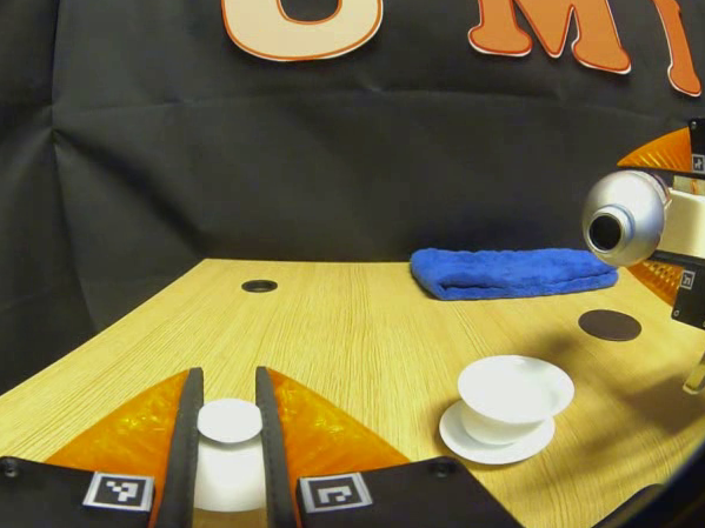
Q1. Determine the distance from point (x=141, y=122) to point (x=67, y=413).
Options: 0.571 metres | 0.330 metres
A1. 0.571 metres

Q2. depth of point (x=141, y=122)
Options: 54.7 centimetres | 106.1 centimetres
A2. 54.7 centimetres

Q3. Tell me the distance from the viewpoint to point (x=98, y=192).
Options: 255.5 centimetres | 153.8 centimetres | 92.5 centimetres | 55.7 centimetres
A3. 55.7 centimetres

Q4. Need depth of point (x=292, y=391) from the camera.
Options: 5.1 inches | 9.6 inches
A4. 5.1 inches

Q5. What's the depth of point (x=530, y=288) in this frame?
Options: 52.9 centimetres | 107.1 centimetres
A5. 52.9 centimetres

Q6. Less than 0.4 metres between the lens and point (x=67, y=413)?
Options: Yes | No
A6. Yes

